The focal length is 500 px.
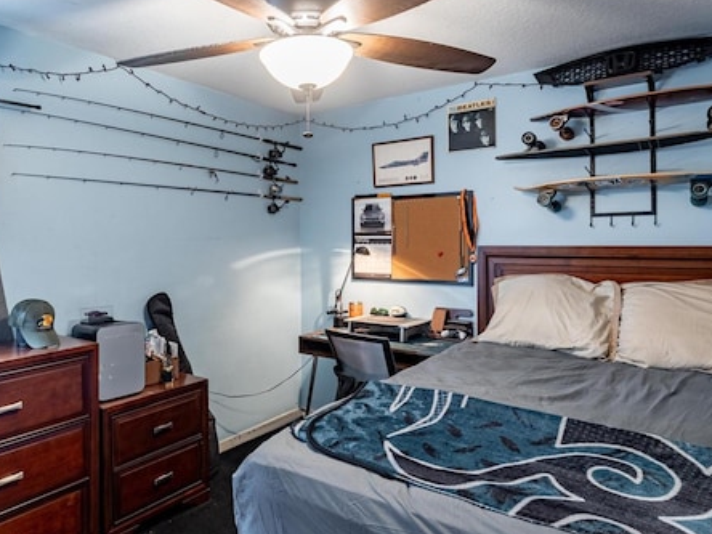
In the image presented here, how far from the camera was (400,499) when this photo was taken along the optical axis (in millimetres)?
1222

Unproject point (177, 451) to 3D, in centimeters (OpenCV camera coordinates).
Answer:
(-90, 92, 250)

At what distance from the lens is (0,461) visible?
6.01ft

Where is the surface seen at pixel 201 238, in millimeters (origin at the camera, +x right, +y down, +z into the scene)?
(-1014, -190, 3195)

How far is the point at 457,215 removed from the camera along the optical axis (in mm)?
3360

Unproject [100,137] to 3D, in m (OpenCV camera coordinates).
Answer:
(-1.39, -0.71, 2.59)

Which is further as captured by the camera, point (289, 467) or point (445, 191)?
point (445, 191)

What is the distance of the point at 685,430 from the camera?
1631mm

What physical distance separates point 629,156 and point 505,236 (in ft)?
2.57

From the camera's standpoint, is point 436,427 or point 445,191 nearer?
point 436,427

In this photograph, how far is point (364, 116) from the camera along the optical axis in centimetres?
373

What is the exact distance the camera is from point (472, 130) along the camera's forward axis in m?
3.28

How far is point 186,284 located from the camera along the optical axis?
3.10 metres

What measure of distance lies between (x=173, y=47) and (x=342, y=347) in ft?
6.14

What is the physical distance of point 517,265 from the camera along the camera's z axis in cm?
314

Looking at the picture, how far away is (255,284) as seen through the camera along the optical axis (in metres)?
3.64

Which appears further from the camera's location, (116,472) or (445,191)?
(445,191)

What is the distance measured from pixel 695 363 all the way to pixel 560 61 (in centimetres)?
172

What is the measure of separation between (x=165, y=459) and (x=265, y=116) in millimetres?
2458

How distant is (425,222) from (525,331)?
110 cm

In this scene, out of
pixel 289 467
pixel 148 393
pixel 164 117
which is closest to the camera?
pixel 289 467

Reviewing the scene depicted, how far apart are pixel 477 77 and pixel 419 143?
555 millimetres

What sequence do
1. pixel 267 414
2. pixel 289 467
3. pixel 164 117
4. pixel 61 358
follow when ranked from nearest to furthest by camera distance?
pixel 289 467, pixel 61 358, pixel 164 117, pixel 267 414
